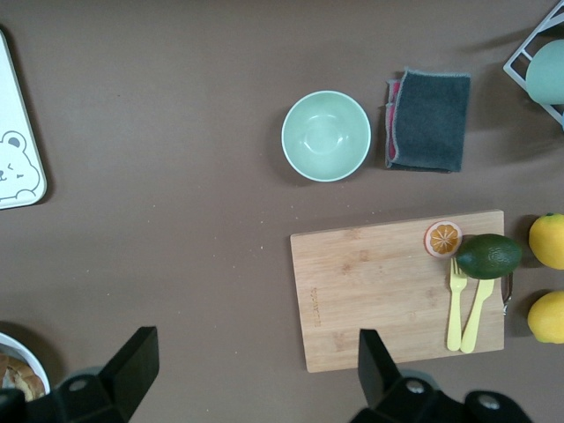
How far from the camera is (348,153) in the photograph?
1.591 feet

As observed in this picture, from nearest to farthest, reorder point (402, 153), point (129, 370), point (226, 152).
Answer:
point (129, 370) → point (402, 153) → point (226, 152)

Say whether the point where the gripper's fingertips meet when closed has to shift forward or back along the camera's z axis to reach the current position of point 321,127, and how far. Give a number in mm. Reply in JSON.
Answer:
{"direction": "forward", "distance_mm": 329}

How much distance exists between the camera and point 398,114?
1.586 feet

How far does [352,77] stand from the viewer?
49.2 cm

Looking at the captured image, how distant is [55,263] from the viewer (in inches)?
21.49

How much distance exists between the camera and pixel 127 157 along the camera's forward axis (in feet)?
1.69

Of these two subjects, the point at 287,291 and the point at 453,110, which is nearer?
the point at 453,110

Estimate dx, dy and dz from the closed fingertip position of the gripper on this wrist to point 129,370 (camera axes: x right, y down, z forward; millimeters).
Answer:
(-45, -3, -43)

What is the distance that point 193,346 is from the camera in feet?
1.88

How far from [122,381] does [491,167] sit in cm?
55.9

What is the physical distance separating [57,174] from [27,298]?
217mm

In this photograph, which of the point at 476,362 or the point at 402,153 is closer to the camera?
the point at 402,153

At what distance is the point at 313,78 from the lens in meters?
0.49

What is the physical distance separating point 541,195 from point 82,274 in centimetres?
73.8

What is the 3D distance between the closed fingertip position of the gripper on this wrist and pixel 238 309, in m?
0.41

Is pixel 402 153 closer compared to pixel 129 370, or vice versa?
pixel 129 370

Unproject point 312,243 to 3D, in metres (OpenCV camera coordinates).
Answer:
(0.043, 0.047, 0.523)

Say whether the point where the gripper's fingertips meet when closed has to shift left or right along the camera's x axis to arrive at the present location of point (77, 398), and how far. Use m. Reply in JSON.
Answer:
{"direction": "left", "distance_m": 0.050}

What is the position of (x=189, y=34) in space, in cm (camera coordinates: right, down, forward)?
(-13.4, -25.4, 48.3)

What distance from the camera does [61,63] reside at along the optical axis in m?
0.49

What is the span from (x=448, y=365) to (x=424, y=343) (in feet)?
0.23

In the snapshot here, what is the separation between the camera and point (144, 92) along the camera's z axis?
497mm

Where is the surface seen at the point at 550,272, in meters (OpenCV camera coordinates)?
(0.430, 0.097, 0.546)

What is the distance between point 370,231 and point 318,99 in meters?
0.21

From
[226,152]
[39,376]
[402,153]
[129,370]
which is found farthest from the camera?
[39,376]

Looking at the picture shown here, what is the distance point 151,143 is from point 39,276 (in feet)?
0.95
